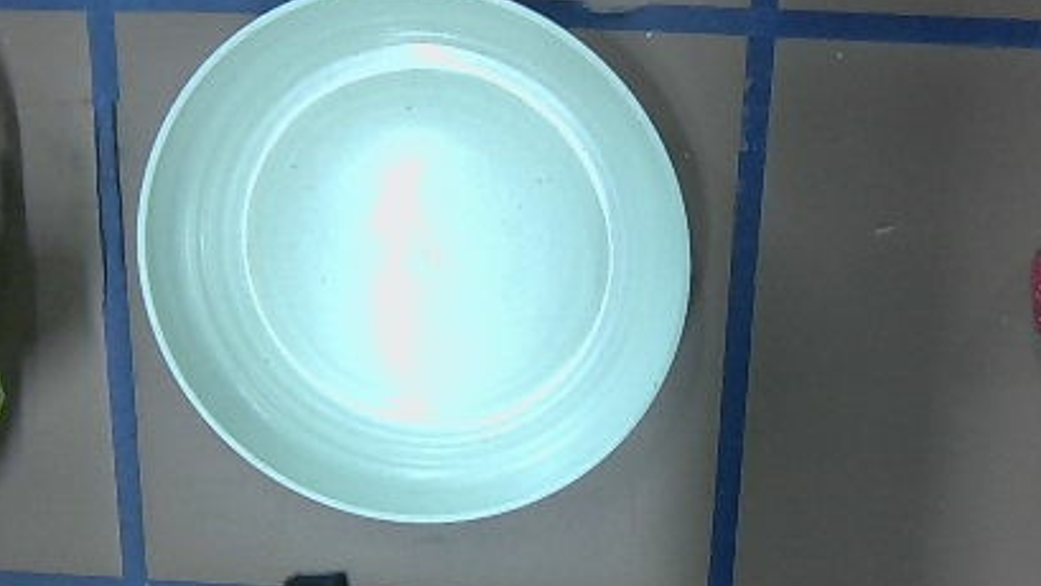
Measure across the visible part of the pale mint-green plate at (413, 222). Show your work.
Physical size ≈ 19.3 cm
Opposite edges: (138, 250), (688, 250)
Size in pixels = 688 − 138 = 550 px
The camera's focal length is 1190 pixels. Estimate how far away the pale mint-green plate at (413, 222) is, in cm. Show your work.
Depth = focal length × physical size / size in pixels = 1190 × 19.3 / 550 = 41.8 cm
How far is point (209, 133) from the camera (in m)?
0.416
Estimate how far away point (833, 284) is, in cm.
44.5
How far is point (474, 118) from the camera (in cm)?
42.4
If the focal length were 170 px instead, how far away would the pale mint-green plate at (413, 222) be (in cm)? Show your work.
Depth = focal length × physical size / size in pixels = 170 × 19.3 / 550 = 6.0 cm
